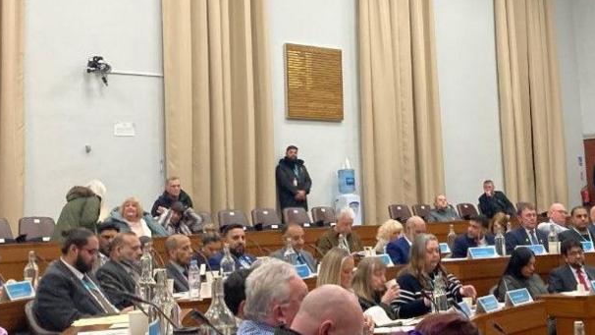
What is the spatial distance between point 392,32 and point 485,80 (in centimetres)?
224

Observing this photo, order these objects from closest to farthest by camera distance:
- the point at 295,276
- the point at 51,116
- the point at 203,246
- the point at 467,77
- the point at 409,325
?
1. the point at 295,276
2. the point at 409,325
3. the point at 203,246
4. the point at 51,116
5. the point at 467,77

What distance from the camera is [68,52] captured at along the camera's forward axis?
8836mm

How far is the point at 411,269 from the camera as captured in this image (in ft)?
16.0

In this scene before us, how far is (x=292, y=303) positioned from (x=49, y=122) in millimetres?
6732

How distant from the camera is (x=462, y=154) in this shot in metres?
12.3

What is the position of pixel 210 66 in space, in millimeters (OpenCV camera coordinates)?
(-1088, -1272, 9696)

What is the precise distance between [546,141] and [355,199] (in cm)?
465

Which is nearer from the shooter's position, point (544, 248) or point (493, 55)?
point (544, 248)

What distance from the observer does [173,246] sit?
589cm

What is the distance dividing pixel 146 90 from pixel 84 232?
5.20 meters

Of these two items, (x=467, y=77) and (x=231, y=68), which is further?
(x=467, y=77)

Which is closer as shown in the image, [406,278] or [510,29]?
[406,278]

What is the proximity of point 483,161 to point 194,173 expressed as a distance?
534 centimetres

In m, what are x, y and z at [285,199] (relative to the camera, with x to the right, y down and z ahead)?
(-0.15, 0.42, 9.89)

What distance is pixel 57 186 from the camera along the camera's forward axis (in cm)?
864

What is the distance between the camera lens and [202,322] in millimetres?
2095

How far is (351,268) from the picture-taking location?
423 centimetres

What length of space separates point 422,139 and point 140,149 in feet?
14.3

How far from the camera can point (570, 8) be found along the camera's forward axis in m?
14.4

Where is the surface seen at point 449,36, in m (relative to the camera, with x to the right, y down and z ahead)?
(2.48, -2.13, 12.32)

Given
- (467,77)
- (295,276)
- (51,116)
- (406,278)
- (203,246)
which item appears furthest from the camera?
(467,77)

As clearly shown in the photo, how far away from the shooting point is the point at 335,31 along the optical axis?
36.0 ft
